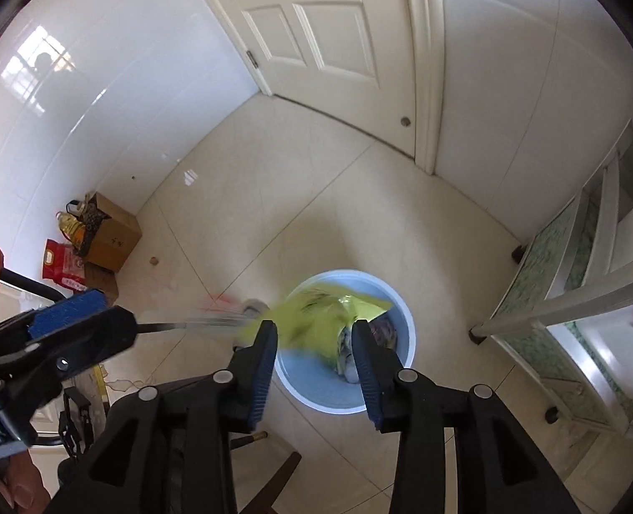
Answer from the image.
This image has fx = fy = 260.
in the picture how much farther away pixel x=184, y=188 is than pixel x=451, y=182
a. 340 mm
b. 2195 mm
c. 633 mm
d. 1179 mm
a. 340 mm
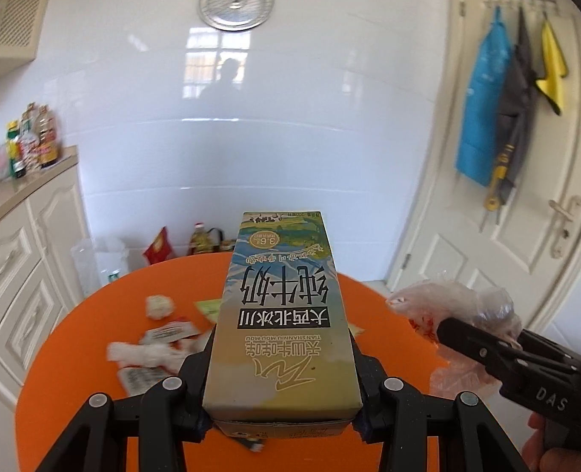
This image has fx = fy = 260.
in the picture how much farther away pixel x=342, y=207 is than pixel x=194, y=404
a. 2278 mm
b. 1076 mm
b. 1076 mm
